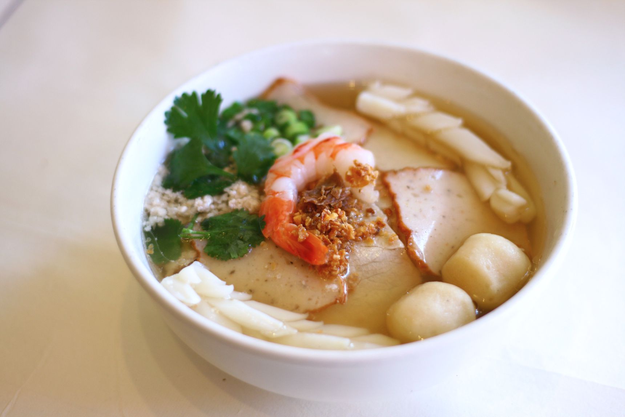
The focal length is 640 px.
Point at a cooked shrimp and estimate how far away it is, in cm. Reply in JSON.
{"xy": [296, 180], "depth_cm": 25.4}
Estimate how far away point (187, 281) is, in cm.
22.0
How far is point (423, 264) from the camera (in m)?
0.239
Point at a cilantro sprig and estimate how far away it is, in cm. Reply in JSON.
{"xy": [213, 231], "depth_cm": 24.6}
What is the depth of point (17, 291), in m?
0.253
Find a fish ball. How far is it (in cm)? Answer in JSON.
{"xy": [487, 269], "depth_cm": 22.6}
